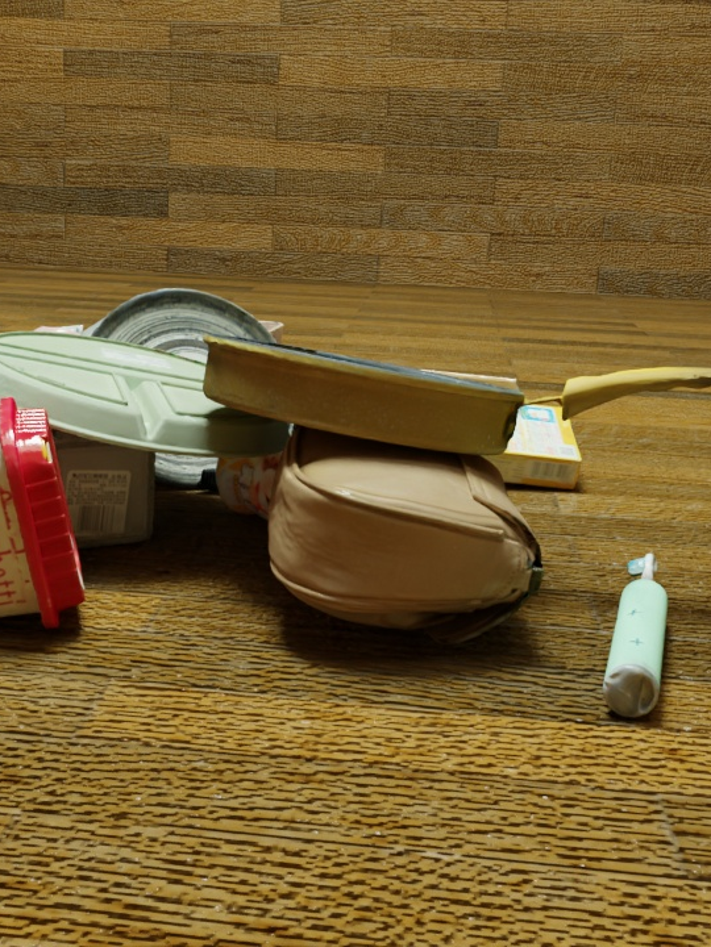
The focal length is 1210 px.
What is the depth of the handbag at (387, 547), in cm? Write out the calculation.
Edges: (268, 516), (541, 561)
Actual size ≈ 16.1 cm
Apparent size = √((541 - 268)² + (561 - 516)²) = 277 px
Depth = focal length · actual size / apparent size = 1210 · 16.1 / 277 = 70.3 cm
